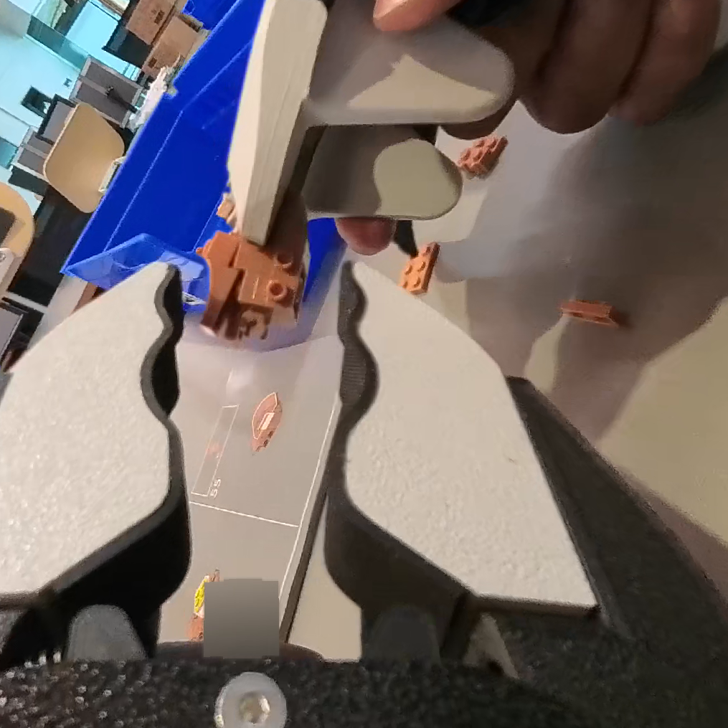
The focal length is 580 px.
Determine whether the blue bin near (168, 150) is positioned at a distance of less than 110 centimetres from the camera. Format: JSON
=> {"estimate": true}
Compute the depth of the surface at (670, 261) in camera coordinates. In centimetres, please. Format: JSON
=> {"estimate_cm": 18.2}
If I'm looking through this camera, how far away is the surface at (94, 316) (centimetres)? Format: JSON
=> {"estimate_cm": 9.8}
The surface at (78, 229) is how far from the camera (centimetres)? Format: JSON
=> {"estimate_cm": 221.6}
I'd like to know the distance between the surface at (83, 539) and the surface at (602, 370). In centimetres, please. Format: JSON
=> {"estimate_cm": 15.6}
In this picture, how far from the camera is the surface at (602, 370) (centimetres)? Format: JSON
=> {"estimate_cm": 18.3}
